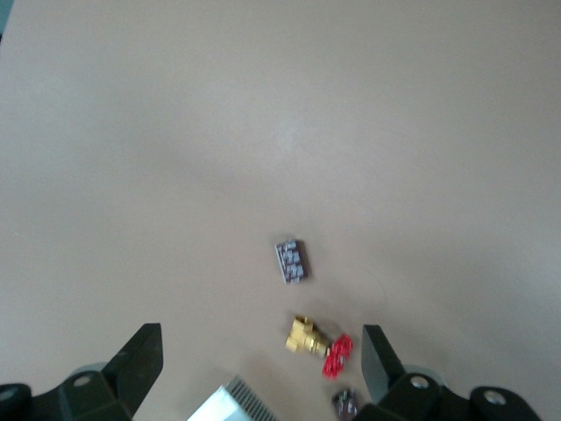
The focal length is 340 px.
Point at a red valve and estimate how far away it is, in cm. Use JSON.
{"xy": [339, 351], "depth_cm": 36.6}
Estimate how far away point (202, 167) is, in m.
0.446
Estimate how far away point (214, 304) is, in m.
0.450
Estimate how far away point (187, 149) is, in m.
0.451
